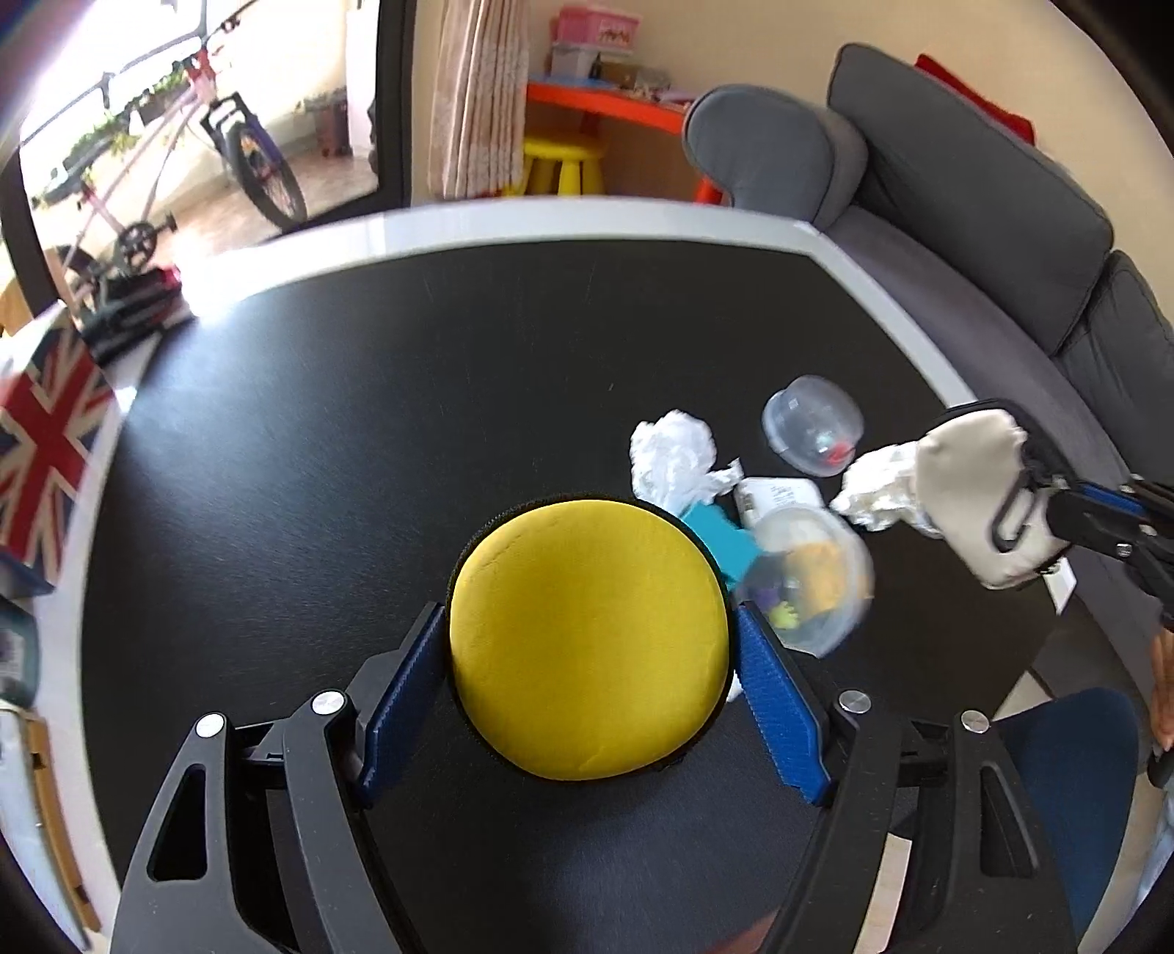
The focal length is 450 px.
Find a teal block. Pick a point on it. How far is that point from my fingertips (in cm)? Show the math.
Where the fingertips would meet: pixel (590, 615), depth ≈ 13.1 cm
Teal block: pixel (723, 539), depth ≈ 16.1 cm
Ahead = object depth - fingertip depth = 16.1 - 13.1 = 3.0 cm
Right of the fingertips ≈ 4.9 cm
Down from the fingertips ≈ -2.0 cm
Straight-line distance = √(ahead² + right² + down²) = √(3.0² + 4.9² + (-2.0)²) = 6.1 cm
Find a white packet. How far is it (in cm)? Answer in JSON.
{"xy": [777, 494], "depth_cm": 20.5}
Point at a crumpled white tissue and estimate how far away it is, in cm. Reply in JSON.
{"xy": [674, 454], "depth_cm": 17.2}
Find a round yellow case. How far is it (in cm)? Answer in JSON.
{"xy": [588, 639], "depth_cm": 9.9}
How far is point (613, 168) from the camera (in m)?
1.281
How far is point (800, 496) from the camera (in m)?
0.208
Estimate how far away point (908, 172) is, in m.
0.606
